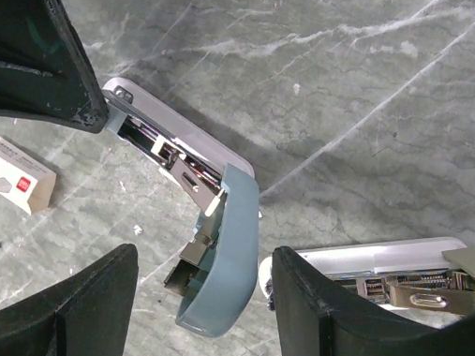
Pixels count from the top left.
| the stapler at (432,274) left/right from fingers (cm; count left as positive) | -10 |
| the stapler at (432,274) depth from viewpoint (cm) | 18 |
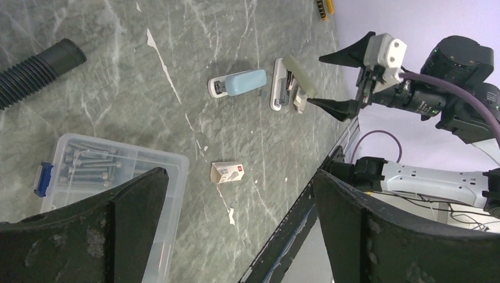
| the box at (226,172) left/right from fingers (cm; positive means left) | 3 |
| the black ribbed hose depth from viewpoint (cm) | 21 |
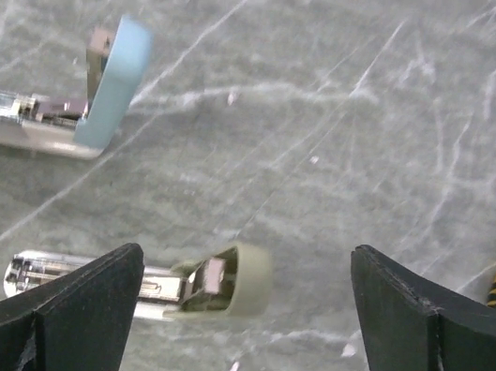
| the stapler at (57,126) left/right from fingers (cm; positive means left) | 12 |
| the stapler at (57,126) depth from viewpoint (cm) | 24 |
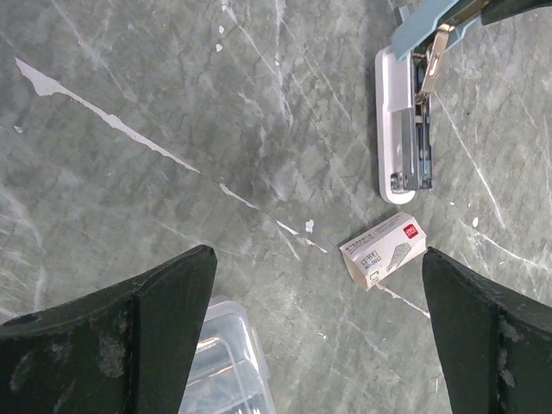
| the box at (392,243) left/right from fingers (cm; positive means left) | -5 |
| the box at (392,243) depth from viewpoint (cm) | 25 |
